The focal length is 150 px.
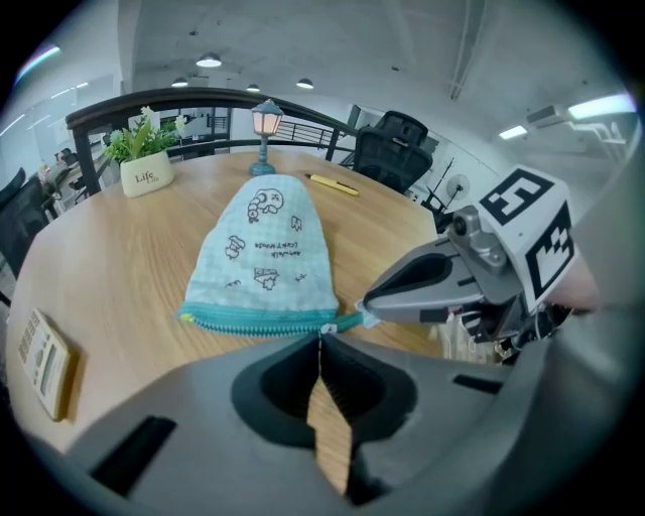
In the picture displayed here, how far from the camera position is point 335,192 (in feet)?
1.279

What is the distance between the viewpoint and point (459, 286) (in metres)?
0.092

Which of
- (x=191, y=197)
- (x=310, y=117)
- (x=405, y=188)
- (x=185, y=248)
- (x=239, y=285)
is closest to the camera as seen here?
(x=239, y=285)

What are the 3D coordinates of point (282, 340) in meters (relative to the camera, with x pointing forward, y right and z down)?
(0.089, -0.025, 0.053)

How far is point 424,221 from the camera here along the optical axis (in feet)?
1.495

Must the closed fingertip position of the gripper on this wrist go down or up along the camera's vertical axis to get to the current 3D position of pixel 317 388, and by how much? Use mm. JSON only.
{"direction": "down", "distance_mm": 57}

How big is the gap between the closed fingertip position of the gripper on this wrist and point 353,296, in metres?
0.065

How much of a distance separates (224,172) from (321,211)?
11.55 inches

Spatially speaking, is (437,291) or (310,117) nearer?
(437,291)

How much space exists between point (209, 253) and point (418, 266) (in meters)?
0.217

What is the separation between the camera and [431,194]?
5.551 feet

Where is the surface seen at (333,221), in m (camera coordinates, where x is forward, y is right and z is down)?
(0.276, 0.022, -0.068)

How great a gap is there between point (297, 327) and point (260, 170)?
394mm

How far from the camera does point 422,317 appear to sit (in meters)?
0.110

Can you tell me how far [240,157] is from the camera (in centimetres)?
45.5

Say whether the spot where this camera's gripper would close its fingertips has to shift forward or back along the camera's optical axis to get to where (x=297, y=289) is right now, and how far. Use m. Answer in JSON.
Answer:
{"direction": "forward", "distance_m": 0.029}

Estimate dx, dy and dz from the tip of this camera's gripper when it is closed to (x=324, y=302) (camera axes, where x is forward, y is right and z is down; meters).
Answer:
(0.026, -0.006, -0.012)

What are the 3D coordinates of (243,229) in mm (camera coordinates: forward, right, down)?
(144, -80, -29)

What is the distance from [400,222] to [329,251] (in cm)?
27.1

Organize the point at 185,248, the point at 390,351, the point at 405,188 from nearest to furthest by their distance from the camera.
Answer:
the point at 390,351 < the point at 185,248 < the point at 405,188

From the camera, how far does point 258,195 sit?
0.151 meters

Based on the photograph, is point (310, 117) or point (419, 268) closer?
point (419, 268)

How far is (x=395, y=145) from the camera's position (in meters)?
0.753

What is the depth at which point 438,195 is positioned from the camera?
12.751ft

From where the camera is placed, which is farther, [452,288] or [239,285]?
[239,285]

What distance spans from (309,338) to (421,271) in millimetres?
131

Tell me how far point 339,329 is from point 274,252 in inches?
3.96
